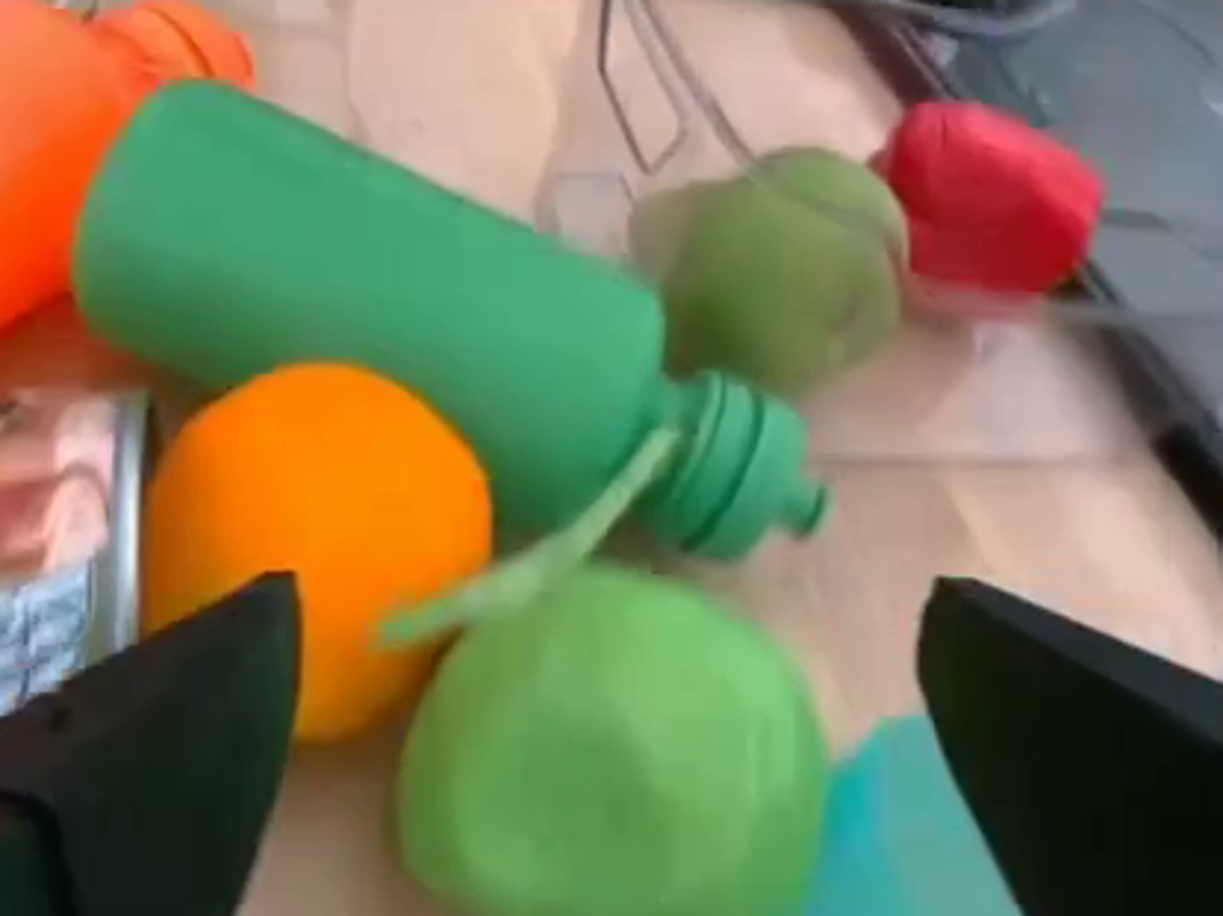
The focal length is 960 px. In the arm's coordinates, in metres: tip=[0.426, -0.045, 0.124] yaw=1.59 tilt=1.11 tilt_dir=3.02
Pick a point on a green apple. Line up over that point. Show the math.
Green apple: pixel (614, 770)
Going straight down, the gripper lands at: (476, 817)
Gap right in the image ≈ 0.021 m
Gap up in the image ≈ 0.007 m
Image right, in the arm's axes = (cos(yaw), sin(yaw)) = (cos(1.59), sin(1.59)) = (-0.019, 1.000)
Image up, in the arm's axes = (-sin(yaw), cos(yaw)) = (-1.000, -0.019)
Move = gap right · image right + gap up · image up = 0.021 · (-0.019, 1.000) + 0.007 · (-1.000, -0.019) = (-0.007, 0.021) m
New position = tip + move = (0.426, -0.045) + (-0.007, 0.021) = (0.419, -0.024) m
Distance to move = √((-0.007)² + 0.021²) = 0.022 m
Lined up before the move (within 0.02 m)? 0.022 ≥ 0.02, so no
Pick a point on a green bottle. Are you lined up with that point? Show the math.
Green bottle: pixel (390, 298)
Going straight down, the gripper lands at: (476, 817)
Gap right in the image ≈ -0.026 m
Gap up in the image ≈ 0.091 m
Image right, in the arm's axes = (cos(yaw), sin(yaw)) = (cos(1.59), sin(1.59)) = (-0.019, 1.000)
Image up, in the arm's axes = (-sin(yaw), cos(yaw)) = (-1.000, -0.019)
Move = gap right · image right + gap up · image up = -0.026 · (-0.019, 1.000) + 0.091 · (-1.000, -0.019) = (-0.091, -0.028) m
New position = tip + move = (0.426, -0.045) + (-0.091, -0.028) = (0.335, -0.073) m
Distance to move = √((-0.091)² + (-0.028)²) = 0.095 m
Lined up (within 0.02 m)? 0.095 ≥ 0.02, so no
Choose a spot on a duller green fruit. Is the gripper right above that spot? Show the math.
Duller green fruit: pixel (791, 266)
Going straight down, the gripper lands at: (476, 817)
Gap right in the image ≈ 0.077 m
Gap up in the image ≈ 0.148 m
Image right, in the arm's axes = (cos(yaw), sin(yaw)) = (cos(1.59), sin(1.59)) = (-0.019, 1.000)
Image up, in the arm's axes = (-sin(yaw), cos(yaw)) = (-1.000, -0.019)
Move = gap right · image right + gap up · image up = 0.077 · (-0.019, 1.000) + 0.148 · (-1.000, -0.019) = (-0.149, 0.074) m
New position = tip + move = (0.426, -0.045) + (-0.149, 0.074) = (0.277, 0.029) m
Distance to move = √((-0.149)² + 0.074²) = 0.166 m
Lined up (within 0.02 m)? 0.166 ≥ 0.02, so no
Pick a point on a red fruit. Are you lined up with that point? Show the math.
Red fruit: pixel (988, 189)
Going straight down, the gripper lands at: (476, 817)
Gap right in the image ≈ 0.177 m
Gap up in the image ≈ 0.236 m
Image right, in the arm's axes = (cos(yaw), sin(yaw)) = (cos(1.59), sin(1.59)) = (-0.019, 1.000)
Image up, in the arm's axes = (-sin(yaw), cos(yaw)) = (-1.000, -0.019)
Move = gap right · image right + gap up · image up = 0.177 · (-0.019, 1.000) + 0.236 · (-1.000, -0.019) = (-0.239, 0.173) m
New position = tip + move = (0.426, -0.045) + (-0.239, 0.173) = (0.187, 0.128) m
Distance to move = √((-0.239)² + 0.173²) = 0.295 m
Lined up (within 0.02 m)? 0.295 ≥ 0.02, so no
